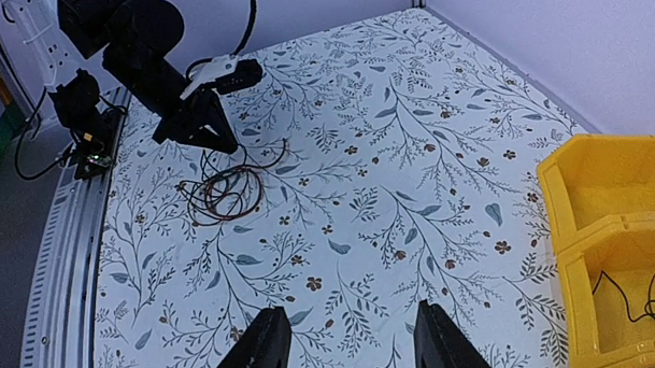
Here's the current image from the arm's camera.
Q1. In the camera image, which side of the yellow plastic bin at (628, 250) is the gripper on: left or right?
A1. left

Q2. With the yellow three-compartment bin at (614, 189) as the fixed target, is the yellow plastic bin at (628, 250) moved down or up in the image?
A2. up

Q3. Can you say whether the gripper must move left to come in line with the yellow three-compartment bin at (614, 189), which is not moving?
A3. no

